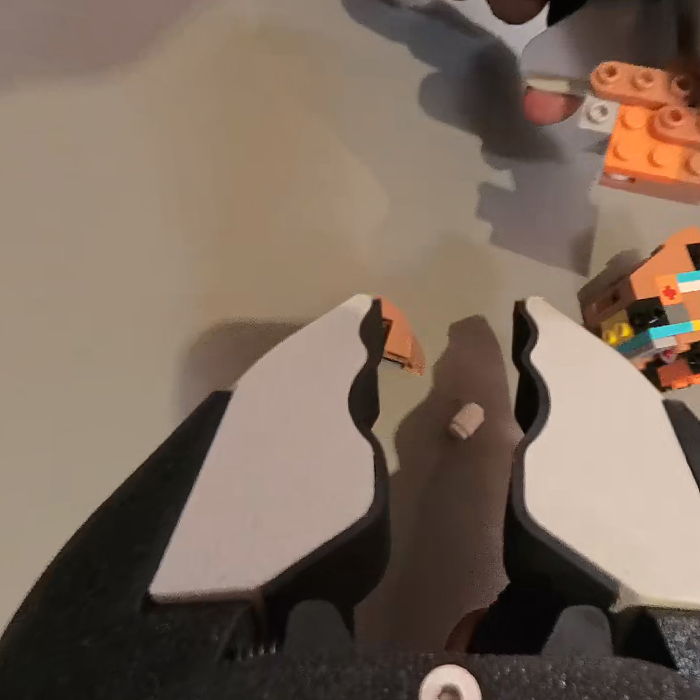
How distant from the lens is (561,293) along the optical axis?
0.592 ft

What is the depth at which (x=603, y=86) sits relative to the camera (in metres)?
0.108

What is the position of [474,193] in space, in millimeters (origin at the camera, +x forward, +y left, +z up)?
(190, -49, 60)

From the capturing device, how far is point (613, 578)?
0.060 metres

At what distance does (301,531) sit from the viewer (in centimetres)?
7.3

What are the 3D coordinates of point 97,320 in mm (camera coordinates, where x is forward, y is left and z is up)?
(171, 71, 9)

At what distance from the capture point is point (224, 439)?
89 mm

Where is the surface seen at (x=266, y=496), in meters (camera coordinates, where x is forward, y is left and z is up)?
(0.079, 0.011, -0.021)

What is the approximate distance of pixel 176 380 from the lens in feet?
0.547

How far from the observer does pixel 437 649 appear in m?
0.148

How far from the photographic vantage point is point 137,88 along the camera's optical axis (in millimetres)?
193

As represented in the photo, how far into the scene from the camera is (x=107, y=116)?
7.46 inches
